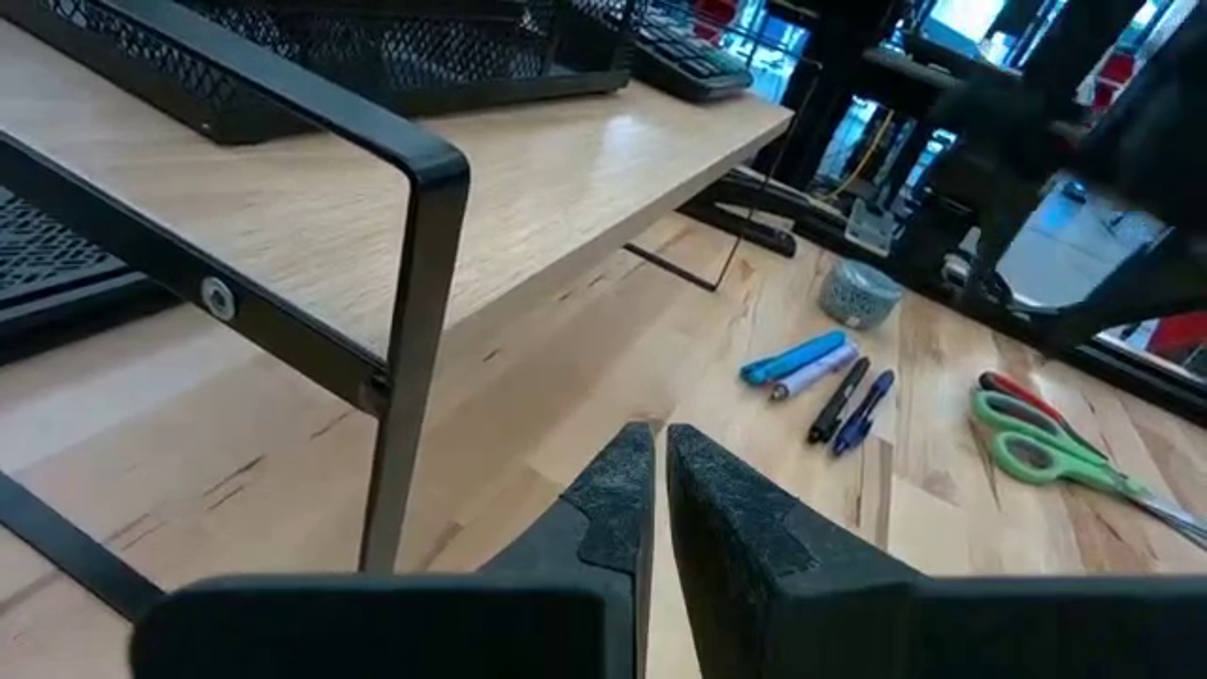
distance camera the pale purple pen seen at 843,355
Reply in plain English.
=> Depth: 455 millimeters.
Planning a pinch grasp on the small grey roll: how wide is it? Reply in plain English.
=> About 59 millimeters.
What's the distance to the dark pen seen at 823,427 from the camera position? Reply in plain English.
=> 372 millimeters or so.
